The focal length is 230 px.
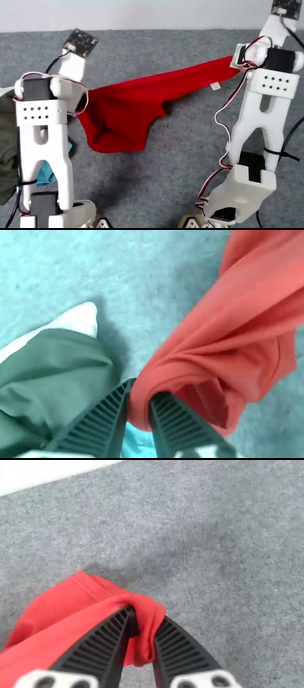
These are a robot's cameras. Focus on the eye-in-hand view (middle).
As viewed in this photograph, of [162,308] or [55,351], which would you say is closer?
[55,351]

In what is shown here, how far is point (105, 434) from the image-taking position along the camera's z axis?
3.48 inches

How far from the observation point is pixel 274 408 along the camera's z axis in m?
0.25

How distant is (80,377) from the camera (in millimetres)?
216

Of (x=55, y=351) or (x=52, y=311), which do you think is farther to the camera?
(x=52, y=311)

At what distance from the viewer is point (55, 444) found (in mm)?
80

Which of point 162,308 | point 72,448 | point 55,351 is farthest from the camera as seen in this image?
point 162,308

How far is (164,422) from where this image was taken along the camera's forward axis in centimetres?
9.5

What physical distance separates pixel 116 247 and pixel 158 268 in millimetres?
61

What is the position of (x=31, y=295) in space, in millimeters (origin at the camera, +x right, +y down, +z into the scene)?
(-162, -65, 306)

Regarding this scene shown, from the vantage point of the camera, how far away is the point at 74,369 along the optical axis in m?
0.22

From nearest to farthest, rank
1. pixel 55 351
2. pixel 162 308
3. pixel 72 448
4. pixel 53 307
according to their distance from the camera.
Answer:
pixel 72 448
pixel 55 351
pixel 162 308
pixel 53 307

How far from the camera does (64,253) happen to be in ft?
0.98

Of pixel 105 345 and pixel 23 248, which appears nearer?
pixel 105 345

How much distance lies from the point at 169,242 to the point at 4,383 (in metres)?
0.23

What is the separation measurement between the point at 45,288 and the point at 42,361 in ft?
0.39

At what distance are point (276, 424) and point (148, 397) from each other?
19.9 cm

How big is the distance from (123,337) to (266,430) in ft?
0.63

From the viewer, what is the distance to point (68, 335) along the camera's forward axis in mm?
239

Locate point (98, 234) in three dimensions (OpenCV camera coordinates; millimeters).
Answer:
(-68, -139, 290)

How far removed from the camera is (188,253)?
10.56 inches

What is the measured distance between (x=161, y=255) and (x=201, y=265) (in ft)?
0.16

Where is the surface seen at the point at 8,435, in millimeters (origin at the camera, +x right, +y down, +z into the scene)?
(-129, 83, 202)
